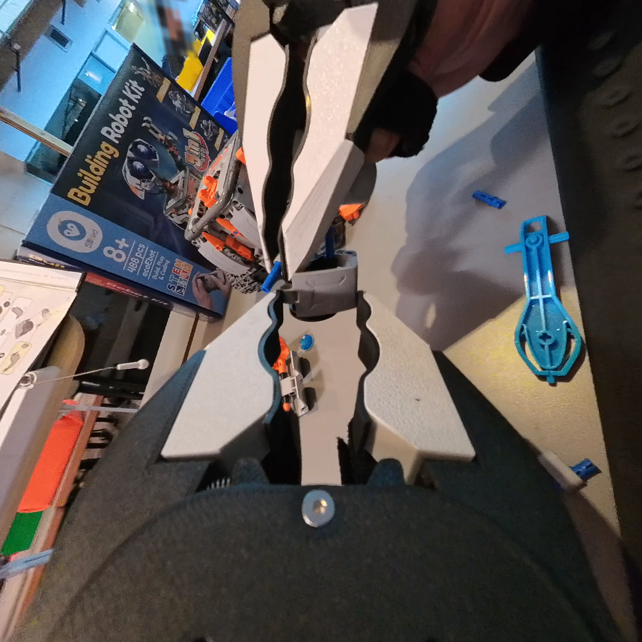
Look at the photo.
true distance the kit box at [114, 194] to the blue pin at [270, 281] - 32.8 cm
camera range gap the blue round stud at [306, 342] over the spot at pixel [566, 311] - 13.0 cm
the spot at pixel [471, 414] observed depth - 7.1 cm
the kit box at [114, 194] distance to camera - 32.8 cm
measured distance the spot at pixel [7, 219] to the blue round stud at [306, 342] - 756.7 cm
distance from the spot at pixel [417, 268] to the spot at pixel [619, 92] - 13.2 cm
